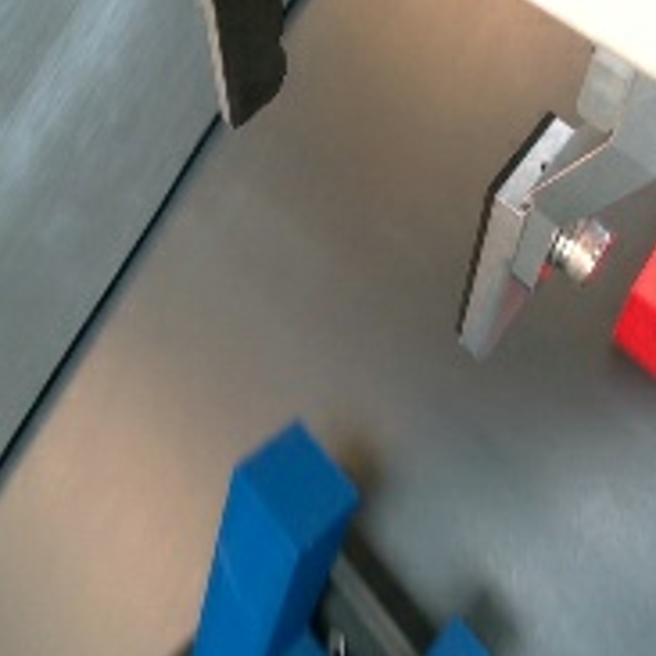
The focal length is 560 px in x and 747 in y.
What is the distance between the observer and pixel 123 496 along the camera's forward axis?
298 millimetres

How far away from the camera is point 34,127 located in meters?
0.294

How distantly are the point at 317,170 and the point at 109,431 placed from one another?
157 millimetres

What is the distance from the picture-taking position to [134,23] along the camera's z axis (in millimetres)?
298

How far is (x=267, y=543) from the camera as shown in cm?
17.4

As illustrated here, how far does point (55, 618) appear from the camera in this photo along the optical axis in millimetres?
297

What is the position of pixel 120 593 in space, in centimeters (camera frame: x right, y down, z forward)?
(-10.7, 10.2, 28.8)

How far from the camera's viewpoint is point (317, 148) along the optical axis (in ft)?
0.982

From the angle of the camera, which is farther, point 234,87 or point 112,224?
point 112,224

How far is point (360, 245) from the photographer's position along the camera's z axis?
281mm

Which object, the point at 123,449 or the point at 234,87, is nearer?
the point at 234,87

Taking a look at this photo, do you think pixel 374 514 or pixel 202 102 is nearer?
pixel 374 514

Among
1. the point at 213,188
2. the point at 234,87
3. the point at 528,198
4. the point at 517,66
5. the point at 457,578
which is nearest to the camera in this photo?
the point at 528,198

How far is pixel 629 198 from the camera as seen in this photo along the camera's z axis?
244 millimetres

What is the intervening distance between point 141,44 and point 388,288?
0.168 meters

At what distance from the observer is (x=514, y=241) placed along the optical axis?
4.40 inches

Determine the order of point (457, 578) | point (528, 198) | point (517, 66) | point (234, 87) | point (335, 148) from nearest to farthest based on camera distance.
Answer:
point (528, 198) → point (234, 87) → point (457, 578) → point (517, 66) → point (335, 148)

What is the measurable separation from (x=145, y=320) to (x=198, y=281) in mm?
36

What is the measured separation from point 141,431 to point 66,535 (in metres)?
0.060

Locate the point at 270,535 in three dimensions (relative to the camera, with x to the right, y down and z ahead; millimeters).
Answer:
(-18, 48, 172)

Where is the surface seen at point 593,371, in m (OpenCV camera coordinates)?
(0.112, 0.014, 0.236)

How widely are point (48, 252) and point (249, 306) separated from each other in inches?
4.57

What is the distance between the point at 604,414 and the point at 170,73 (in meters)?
0.253
